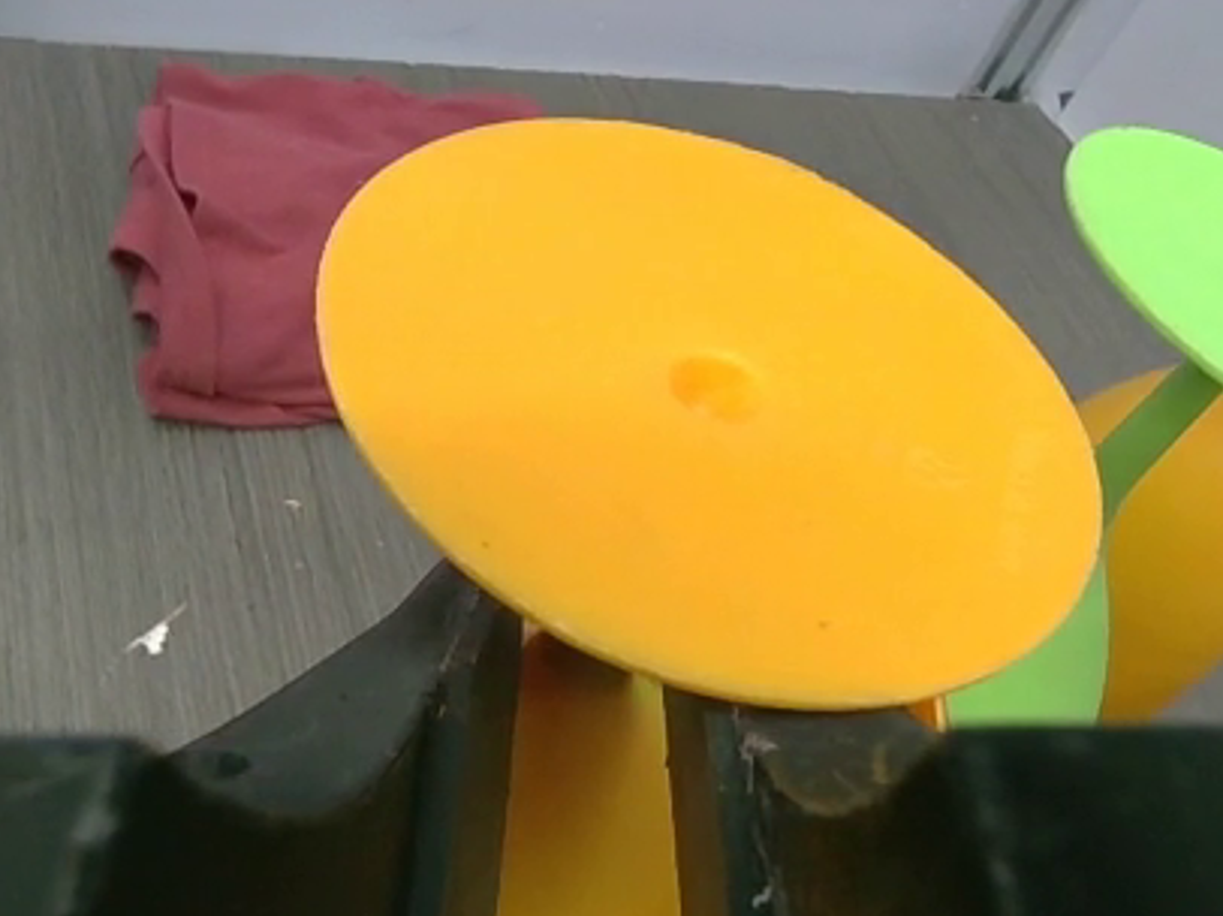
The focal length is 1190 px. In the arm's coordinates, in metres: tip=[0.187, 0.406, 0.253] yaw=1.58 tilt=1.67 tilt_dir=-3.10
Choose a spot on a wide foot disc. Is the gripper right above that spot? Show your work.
Wide foot disc: pixel (712, 411)
Going straight down, the gripper lands at: (587, 550)
Gap right in the picture ≈ -0.002 m
Gap up in the picture ≈ -0.019 m, ignoring height (the point only appears above the landing spot because of the viewpoint)
Picture right, in the arm's axes = (cos(yaw), sin(yaw)) = (cos(1.58), sin(1.58)) = (-0.009, 1.000)
Picture up, in the arm's axes = (-sin(yaw), cos(yaw)) = (-1.000, -0.009)
Move = gap right × picture right + gap up × picture up = -0.002 × (-0.009, 1.000) + (-0.019) × (-1.000, -0.009) = (0.019, -0.002) m
New position = tip + move = (0.187, 0.406) + (0.019, -0.002) = (0.206, 0.404) m
Length of the move = √(0.019² + (-0.002)²) = 0.019 m
Lined up (within 0.02 m)? 0.019 < 0.02, so yes
